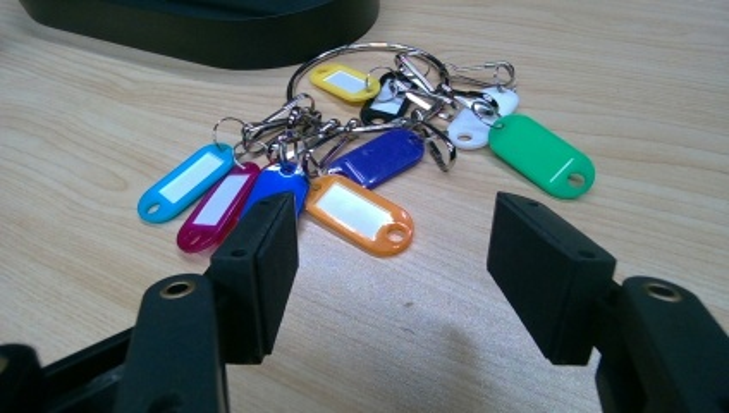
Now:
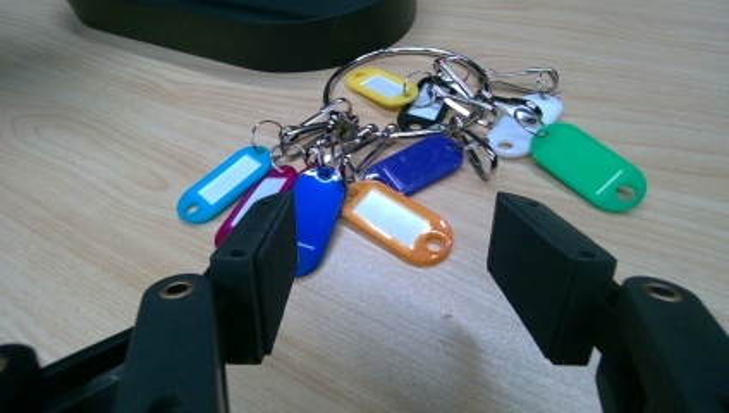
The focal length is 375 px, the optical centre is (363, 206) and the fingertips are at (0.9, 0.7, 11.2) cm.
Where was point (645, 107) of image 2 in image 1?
[595, 99]
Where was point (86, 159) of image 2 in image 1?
[40, 160]
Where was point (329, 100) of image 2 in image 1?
[292, 96]
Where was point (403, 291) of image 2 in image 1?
[365, 282]
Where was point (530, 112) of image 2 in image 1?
[487, 105]
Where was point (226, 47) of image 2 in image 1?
[186, 44]
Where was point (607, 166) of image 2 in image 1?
[560, 155]
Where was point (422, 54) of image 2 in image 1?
[383, 49]
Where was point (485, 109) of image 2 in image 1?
[445, 102]
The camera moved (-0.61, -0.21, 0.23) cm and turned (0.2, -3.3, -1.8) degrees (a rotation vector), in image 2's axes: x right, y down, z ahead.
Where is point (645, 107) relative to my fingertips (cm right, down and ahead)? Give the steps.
Match in image 1: (595, 99)
Lens distortion: small
Corrected for the turn = (595, 99) rotated by (-0.2, 3.3, 1.8) degrees = (629, 104)
Parallax in x = 629 - 645 = -16 px
Pixels from centre = 629 - 363 = 266 px
Depth = (focal length × move right - pixels from centre × move ahead) / parallax = (375 × (-0.61) - 266 × 0.23) / (-16) = (-228.75 - 61.18) / (-16) = -289.93 / (-16) = 18.1 cm
Right of the camera ≈ 13.8 cm
Down from the camera ≈ -4.8 cm
Offset = (right, down, depth) - fingertips = (13.8, -4.8, 18.1) - (0.9, 0.7, 11.2) = (12.9, -5.5, 6.9) cm
Would closing now pinch that exact spot? no
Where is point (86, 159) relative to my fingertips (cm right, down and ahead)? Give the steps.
Match in image 1: (40, 160)
Lens distortion: small
Corrected for the turn = (40, 160) rotated by (-0.2, 3.3, 1.8) degrees = (77, 154)
Parallax in x = 77 - 86 = -9 px, too small to triangulate
Depth by eye ≈ 18.6 cm
Right of the camera ≈ -13.9 cm
Down from the camera ≈ -2.4 cm
Offset = (right, down, depth) - fingertips = (-13.9, -2.4, 18.6) - (0.9, 0.7, 11.2) = (-14.8, -3.1, 7.4) cm
Would closing now pinch that exact spot? no
